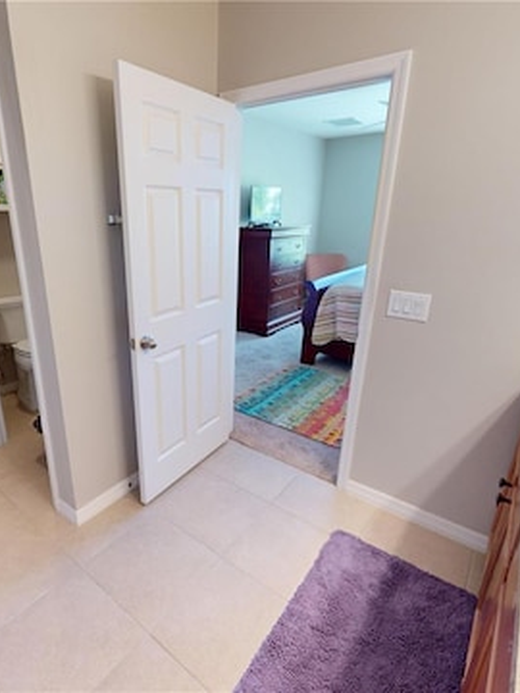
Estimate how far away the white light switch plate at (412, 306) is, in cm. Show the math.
Edge pixels: (388, 303), (430, 308)
Real size: about 17.9 cm
Size in pixels = sqrt((430 - 388)^2 + (308 - 303)^2) = 42 px
Focal length: about 410 px
Distance = focal length * real size / size in pixels = 410 * 17.9 / 42 = 174.7 cm
